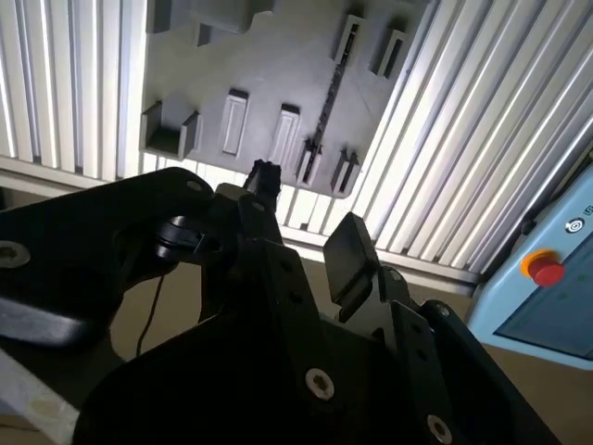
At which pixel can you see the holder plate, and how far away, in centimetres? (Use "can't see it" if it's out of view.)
(277, 66), 30.7 cm
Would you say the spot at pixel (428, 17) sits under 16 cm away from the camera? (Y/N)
N
